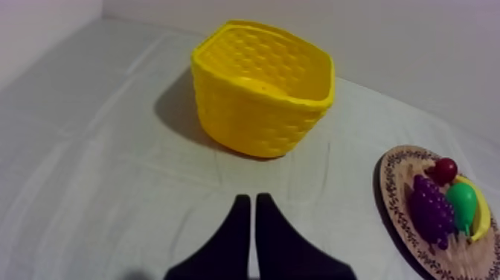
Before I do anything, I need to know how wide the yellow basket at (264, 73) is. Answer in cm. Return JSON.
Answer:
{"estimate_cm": 17.5}
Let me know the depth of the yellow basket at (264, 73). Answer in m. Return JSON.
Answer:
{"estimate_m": 0.539}
